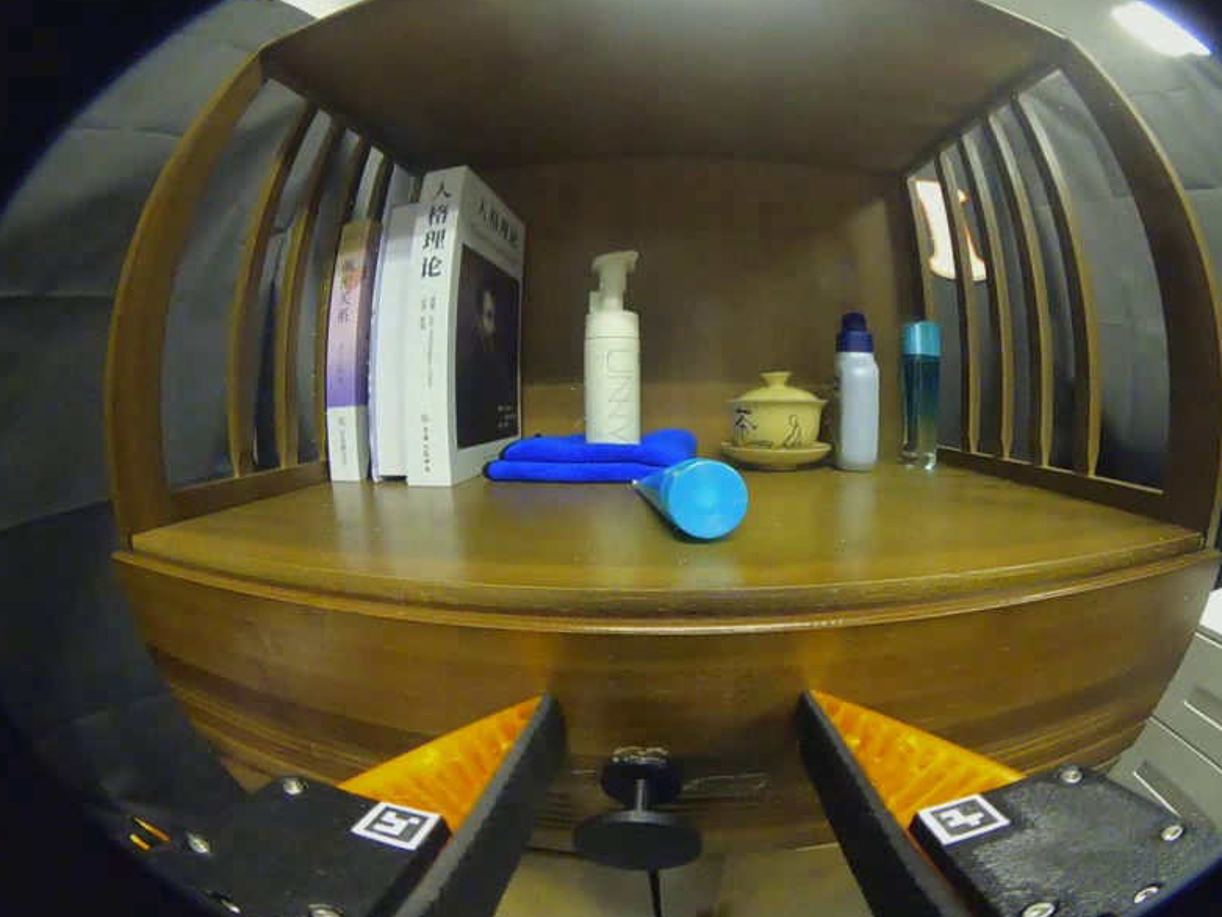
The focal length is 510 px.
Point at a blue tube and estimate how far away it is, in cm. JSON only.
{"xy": [698, 498], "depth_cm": 19.7}
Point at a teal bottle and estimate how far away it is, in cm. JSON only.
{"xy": [920, 391], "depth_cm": 39.8}
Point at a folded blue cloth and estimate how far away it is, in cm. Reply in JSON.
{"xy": [593, 456], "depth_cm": 34.2}
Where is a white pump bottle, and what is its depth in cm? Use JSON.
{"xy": [611, 356], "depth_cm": 37.5}
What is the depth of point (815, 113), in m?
0.319
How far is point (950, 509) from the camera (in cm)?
24.2
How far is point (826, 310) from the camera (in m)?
0.468
